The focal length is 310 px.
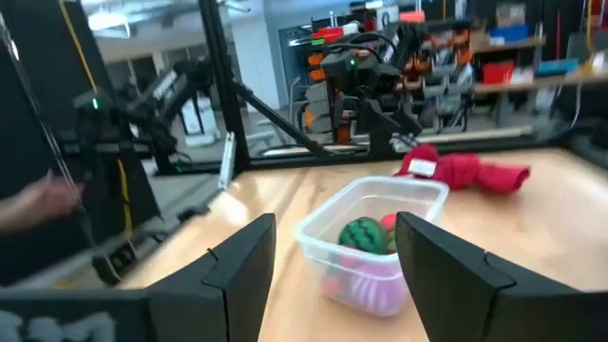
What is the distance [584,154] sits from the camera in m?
0.564

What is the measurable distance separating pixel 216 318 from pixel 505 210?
0.506 metres

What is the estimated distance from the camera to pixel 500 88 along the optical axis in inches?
81.72

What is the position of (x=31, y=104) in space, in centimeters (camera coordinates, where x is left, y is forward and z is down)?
(171.0, 190.0, -43.0)

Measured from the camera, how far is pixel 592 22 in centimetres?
371.3

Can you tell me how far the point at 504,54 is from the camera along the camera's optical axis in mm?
4155

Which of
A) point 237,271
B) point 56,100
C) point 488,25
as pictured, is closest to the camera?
point 237,271

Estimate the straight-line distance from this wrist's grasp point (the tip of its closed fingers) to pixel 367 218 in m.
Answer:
0.272

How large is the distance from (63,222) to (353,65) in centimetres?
242.1

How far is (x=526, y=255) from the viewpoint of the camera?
35.4cm

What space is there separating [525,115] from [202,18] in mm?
4025

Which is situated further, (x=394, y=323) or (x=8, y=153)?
(x=8, y=153)

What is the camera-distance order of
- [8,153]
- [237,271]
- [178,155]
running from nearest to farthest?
[237,271], [178,155], [8,153]

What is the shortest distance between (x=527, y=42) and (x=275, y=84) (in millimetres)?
3485

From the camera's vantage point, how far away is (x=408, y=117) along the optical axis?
21.55 inches

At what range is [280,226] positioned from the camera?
1.667 feet

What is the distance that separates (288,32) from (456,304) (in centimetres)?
486.5

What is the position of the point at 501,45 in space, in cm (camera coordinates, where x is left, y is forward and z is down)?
(-262.4, 407.0, -171.0)

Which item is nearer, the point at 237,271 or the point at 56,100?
the point at 237,271

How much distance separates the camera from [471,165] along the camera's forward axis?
505 millimetres

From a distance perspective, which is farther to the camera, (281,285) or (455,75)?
(455,75)

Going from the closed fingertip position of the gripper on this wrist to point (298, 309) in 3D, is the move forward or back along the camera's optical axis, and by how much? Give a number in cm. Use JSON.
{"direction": "forward", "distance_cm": 22.1}

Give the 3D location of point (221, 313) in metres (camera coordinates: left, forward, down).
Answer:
(0.016, 0.057, 0.026)

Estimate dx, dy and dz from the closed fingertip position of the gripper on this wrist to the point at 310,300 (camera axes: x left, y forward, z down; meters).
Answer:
(0.005, 0.230, 0.123)

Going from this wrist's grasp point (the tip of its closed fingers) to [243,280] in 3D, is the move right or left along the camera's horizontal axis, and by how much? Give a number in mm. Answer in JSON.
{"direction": "left", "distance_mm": 24}

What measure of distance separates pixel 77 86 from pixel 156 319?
8.820 ft

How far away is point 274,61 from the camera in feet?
15.109
